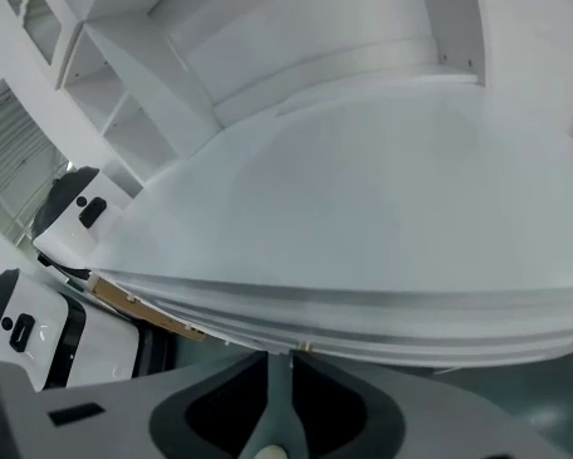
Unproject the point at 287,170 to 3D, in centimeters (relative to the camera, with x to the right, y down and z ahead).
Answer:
(0.1, -5.6, 17.8)

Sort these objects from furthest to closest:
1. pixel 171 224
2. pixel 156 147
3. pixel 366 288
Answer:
pixel 156 147 > pixel 171 224 > pixel 366 288

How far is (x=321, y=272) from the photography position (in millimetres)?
88

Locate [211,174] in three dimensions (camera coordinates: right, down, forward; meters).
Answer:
(-0.113, -0.087, 0.277)

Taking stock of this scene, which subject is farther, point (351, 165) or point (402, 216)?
point (351, 165)

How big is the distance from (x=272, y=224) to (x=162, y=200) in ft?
0.978

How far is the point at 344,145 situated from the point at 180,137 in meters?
0.500

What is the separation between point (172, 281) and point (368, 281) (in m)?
0.148

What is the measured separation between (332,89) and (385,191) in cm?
34.3

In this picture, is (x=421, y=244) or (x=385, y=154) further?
(x=385, y=154)

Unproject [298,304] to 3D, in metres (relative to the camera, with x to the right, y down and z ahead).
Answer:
(0.007, 0.040, 0.096)

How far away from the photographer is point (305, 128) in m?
0.246

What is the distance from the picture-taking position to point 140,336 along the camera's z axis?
0.845 metres

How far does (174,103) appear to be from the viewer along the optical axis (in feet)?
1.495

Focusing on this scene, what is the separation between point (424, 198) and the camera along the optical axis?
9.6cm

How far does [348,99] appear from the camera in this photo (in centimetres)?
28.4

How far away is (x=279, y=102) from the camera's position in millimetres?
523

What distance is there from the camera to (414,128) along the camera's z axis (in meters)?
0.153

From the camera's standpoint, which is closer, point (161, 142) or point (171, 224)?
point (171, 224)

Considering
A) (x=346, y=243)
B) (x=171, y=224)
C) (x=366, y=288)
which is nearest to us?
(x=366, y=288)

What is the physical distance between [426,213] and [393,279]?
0.044m

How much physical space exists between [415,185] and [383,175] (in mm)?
22

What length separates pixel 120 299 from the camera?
1.848 ft
